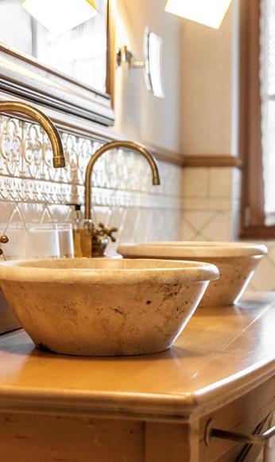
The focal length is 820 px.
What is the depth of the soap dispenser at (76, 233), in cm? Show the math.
Edge pixels: (73, 203), (80, 257)
True size: about 11.9 cm
Size in pixels = sqrt((80 - 73)^2 + (257 - 203)^2) = 54 px
Depth = focal length * true size / size in pixels = 820 * 11.9 / 54 = 180.7 cm
